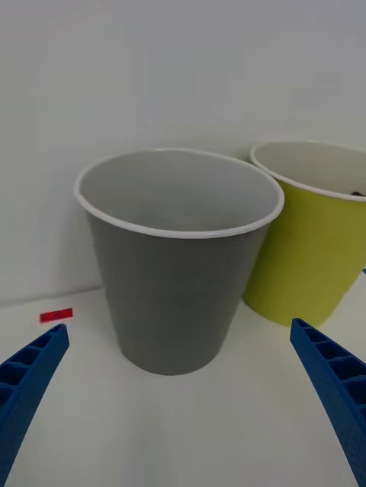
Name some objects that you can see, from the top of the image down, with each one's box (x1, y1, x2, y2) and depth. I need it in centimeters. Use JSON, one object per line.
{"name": "yellow-green paper cup", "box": [244, 142, 366, 326], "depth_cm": 36.6}
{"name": "gray paper cup", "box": [75, 149, 284, 375], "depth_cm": 22.7}

